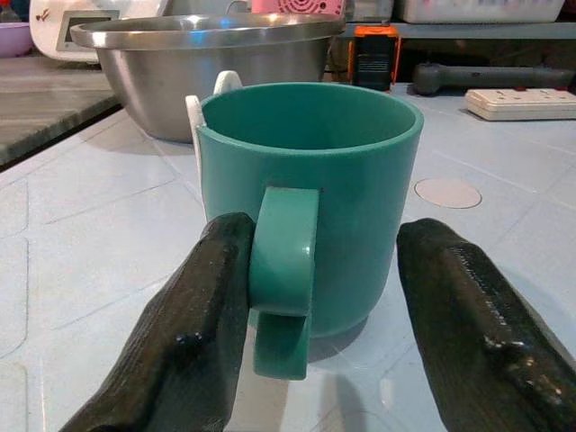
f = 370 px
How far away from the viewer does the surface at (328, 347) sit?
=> around 15.9 cm
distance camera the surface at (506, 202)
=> around 26.4 cm
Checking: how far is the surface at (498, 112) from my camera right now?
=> around 41.1 cm
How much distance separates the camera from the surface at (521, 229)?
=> around 23.5 cm
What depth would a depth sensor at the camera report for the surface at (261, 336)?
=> around 9.7 cm
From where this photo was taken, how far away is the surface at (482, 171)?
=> around 31.0 cm
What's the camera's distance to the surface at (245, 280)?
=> around 8.2 cm
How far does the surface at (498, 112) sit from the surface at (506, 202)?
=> around 19.6 cm
